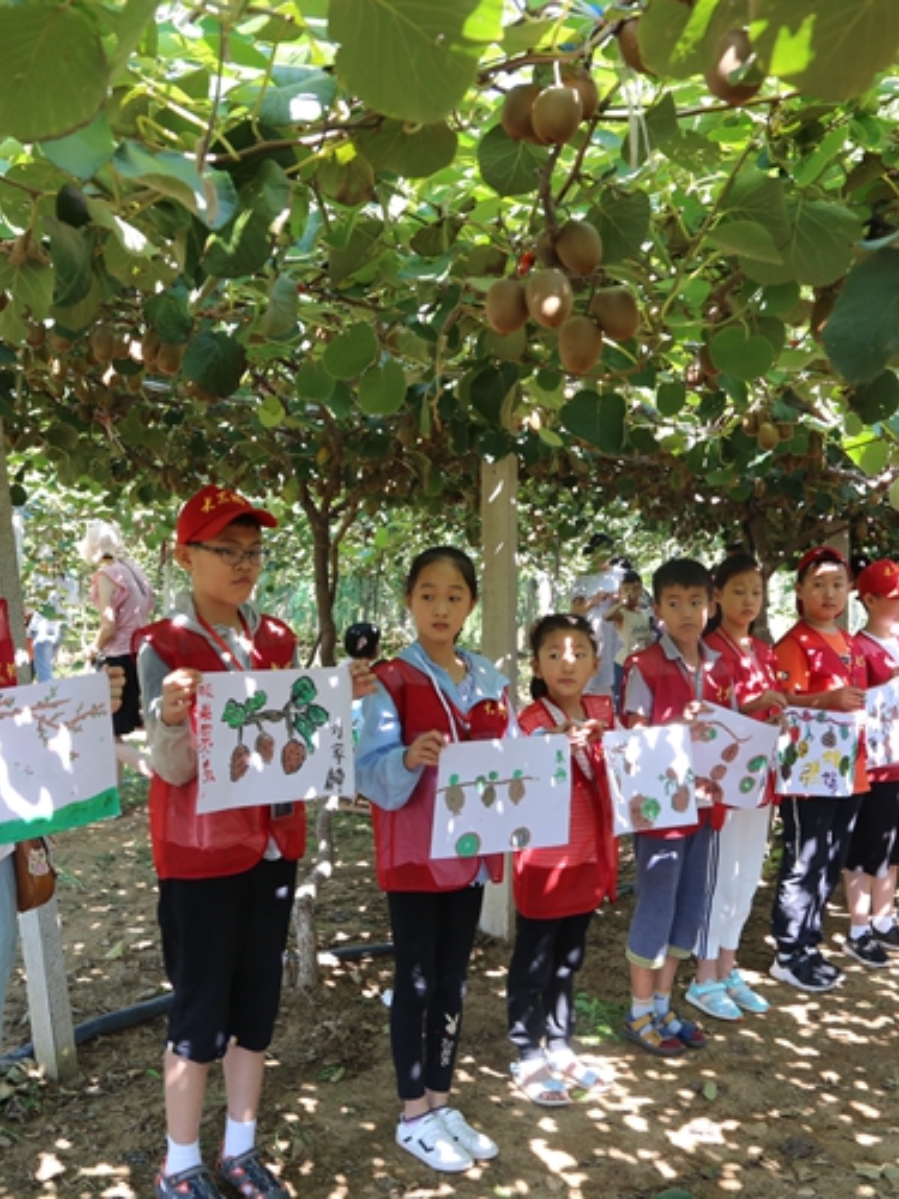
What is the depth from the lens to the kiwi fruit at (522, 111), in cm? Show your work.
Opposite edges: (524, 84), (516, 141)
Actual size parallel to the image plane ≈ 5.8 cm
Apparent size = √((524 - 516)² + (141 - 84)²) = 58 px
Focal length ≈ 990 px
Distance = focal length · actual size / apparent size = 990 · 5.8 / 58 = 99.0 cm
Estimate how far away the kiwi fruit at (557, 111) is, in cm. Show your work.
Opposite edges: (557, 84), (557, 145)
Actual size parallel to the image plane ≈ 5.8 cm
Apparent size = 145 - 84 = 61 px
Distance = focal length · actual size / apparent size = 990 · 5.8 / 61 = 94.1 cm
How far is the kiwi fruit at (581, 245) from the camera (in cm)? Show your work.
Opposite edges: (578, 220), (578, 276)
Actual size parallel to the image plane ≈ 6.2 cm
Apparent size = 276 - 220 = 56 px
Distance = focal length · actual size / apparent size = 990 · 6.2 / 56 = 109.6 cm
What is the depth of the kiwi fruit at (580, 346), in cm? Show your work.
Opposite edges: (580, 316), (580, 376)
Actual size parallel to the image plane ≈ 7.0 cm
Apparent size = 376 - 316 = 60 px
Distance = focal length · actual size / apparent size = 990 · 7.0 / 60 = 115.5 cm
